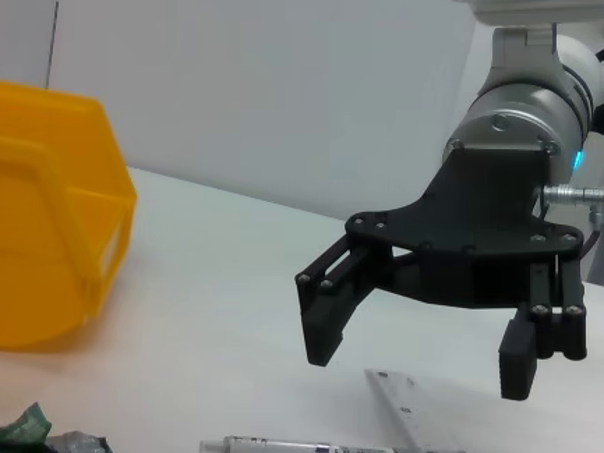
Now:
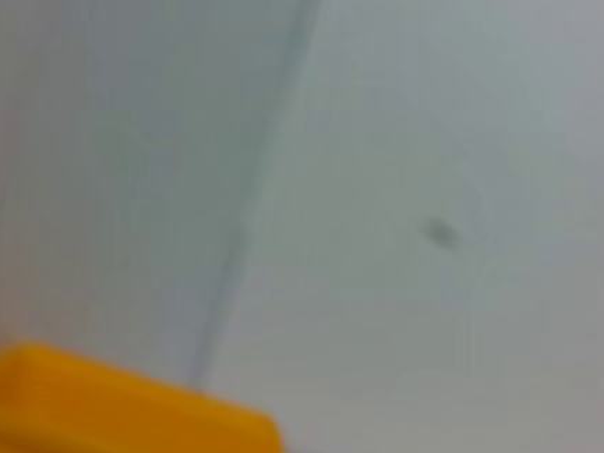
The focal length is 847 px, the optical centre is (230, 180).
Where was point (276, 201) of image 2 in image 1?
out of view
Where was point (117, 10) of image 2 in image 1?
out of view
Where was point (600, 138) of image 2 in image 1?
out of view
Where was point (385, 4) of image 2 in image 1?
out of view
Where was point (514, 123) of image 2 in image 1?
out of view
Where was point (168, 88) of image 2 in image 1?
out of view
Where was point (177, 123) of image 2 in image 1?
out of view
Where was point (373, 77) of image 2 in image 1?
out of view
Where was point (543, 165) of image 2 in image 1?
out of view
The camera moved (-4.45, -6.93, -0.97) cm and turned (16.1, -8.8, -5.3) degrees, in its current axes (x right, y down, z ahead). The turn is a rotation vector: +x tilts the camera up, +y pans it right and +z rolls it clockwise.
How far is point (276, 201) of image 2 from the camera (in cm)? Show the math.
In image 1: out of view, so can't triangulate
Depth by eye ≈ 88.5 cm
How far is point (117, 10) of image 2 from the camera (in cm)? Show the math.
In image 1: out of view, so can't triangulate
Depth by eye ≈ 57.2 cm
